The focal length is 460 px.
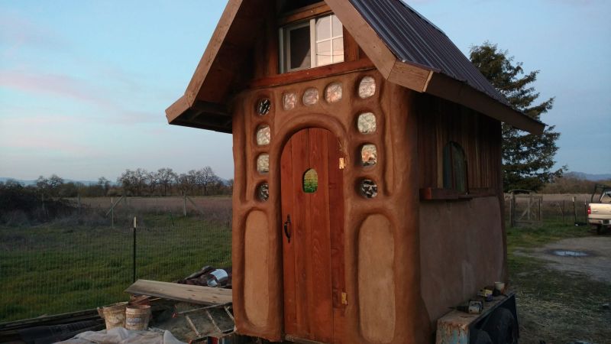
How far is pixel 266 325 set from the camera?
565cm

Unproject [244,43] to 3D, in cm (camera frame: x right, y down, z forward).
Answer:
(-77, -164, 591)

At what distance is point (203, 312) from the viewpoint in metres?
7.27

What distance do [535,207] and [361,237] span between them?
1045 inches

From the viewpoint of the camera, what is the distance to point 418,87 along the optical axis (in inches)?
160

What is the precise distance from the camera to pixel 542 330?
7605 millimetres

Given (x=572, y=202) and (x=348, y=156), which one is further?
(x=572, y=202)

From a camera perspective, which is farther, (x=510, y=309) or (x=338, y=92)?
(x=510, y=309)

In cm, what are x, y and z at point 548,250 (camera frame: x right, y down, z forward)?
(874, 281, 1666)

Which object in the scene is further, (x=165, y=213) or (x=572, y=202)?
(x=572, y=202)

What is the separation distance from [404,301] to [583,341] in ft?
13.7

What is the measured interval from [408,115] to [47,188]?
28.1m

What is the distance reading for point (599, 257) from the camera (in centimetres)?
1490

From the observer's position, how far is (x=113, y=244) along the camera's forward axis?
46.9 ft

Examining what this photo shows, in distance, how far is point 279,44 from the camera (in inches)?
231

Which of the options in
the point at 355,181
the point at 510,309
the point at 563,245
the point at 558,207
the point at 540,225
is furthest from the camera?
the point at 558,207

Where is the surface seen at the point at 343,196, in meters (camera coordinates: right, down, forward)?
(0.41, 0.27, 5.06)

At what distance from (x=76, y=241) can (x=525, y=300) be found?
42.0ft

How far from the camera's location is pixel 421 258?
15.6 ft

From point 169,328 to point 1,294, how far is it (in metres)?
4.73

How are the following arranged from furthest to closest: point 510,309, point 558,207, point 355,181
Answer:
point 558,207 > point 510,309 > point 355,181

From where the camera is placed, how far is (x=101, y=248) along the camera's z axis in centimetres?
1359

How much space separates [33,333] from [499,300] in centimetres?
656
